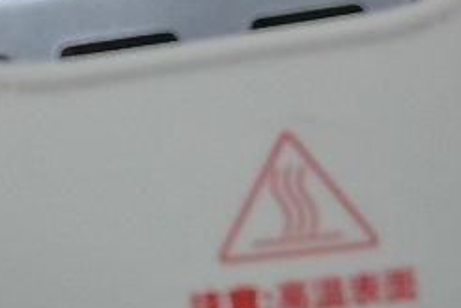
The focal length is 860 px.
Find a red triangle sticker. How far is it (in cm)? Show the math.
Position in the image: (295, 215)
Edges: (285, 133), (299, 257)
Size in pixels = sqrt((299 - 285)^2 + (257 - 133)^2) = 125 px
Real size: about 1.4 cm
Distance = focal length * real size / size in pixels = 860 * 1.4 / 125 = 9.6 cm
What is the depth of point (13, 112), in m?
0.095
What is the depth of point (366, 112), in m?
0.098
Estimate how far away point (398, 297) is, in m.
0.098
